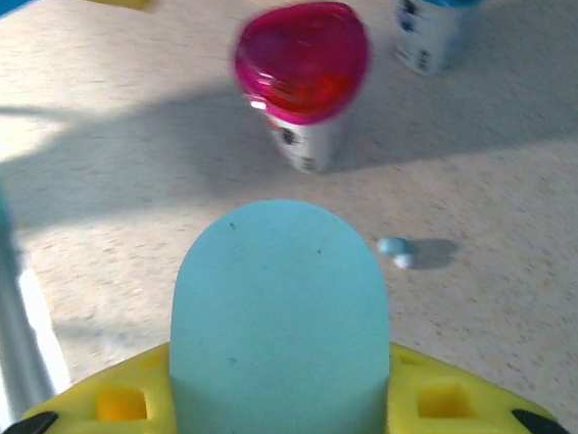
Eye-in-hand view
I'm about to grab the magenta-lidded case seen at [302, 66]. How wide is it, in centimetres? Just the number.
8.5

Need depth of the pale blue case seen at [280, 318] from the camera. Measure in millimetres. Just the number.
71

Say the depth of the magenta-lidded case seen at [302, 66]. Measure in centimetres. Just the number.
26.2

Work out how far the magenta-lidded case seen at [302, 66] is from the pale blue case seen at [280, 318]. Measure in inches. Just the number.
8.9

